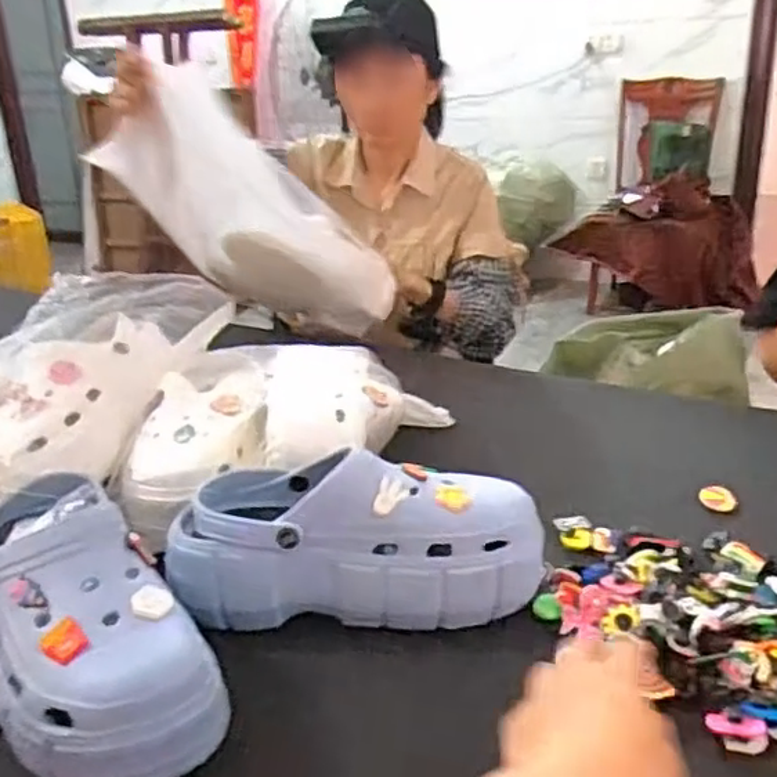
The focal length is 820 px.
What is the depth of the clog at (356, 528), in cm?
58.3
